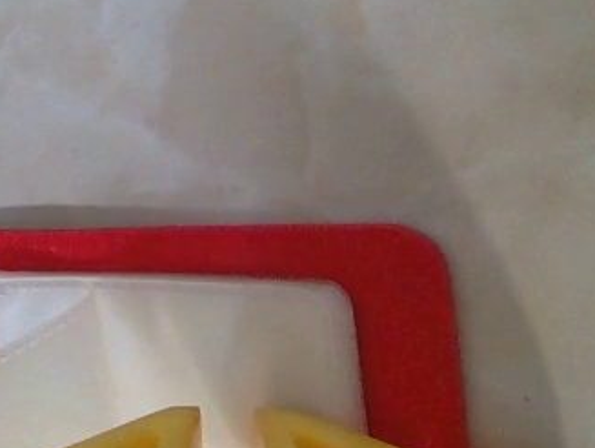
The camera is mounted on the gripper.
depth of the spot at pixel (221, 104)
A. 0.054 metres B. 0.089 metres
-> B.
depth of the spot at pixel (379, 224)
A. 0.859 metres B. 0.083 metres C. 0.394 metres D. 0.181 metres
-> B.
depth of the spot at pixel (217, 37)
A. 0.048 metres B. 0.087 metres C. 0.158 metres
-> B.
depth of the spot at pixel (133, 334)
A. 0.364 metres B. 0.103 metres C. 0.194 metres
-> B.
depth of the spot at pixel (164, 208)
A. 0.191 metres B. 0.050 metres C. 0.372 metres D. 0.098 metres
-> D.
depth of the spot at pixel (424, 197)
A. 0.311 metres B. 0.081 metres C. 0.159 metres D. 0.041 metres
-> B.
